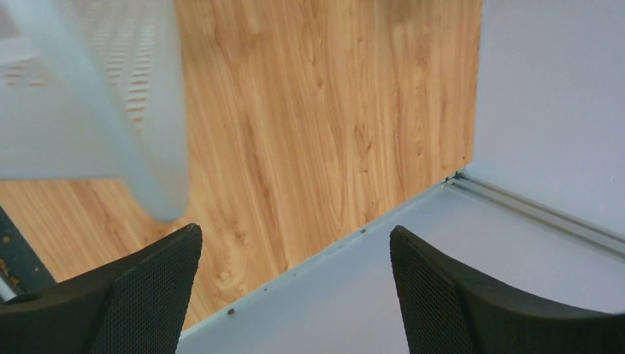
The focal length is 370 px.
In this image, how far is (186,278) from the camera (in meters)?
0.132

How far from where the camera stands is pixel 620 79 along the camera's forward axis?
0.498 m

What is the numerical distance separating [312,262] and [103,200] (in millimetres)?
341

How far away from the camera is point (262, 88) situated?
443 mm

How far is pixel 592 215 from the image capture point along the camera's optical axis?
0.594 metres

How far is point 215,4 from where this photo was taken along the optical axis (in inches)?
15.07

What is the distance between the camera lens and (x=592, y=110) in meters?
0.539

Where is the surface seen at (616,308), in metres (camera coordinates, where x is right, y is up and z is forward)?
(0.413, -0.178, 0.495)

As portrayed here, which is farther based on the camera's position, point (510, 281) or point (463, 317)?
point (510, 281)

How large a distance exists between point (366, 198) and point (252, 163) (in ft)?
0.743

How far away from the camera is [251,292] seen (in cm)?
54.3

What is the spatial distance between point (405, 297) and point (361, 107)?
44.1cm

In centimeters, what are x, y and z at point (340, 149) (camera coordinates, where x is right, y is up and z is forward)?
(4.2, 4.1, 54.6)

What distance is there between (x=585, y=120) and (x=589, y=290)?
0.815 feet

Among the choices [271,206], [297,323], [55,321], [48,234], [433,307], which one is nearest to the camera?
[55,321]

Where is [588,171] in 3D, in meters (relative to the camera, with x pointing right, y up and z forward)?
(0.432, 0.009, 0.575)

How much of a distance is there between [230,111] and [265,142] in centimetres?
6.3

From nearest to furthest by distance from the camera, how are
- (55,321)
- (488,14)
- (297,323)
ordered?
1. (55,321)
2. (297,323)
3. (488,14)

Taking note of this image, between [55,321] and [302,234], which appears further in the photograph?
[302,234]

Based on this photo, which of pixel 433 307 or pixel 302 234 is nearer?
pixel 433 307

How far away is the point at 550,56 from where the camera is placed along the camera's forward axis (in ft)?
1.828

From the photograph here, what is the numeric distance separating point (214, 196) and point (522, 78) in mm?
525

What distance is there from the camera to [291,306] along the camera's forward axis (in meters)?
0.579
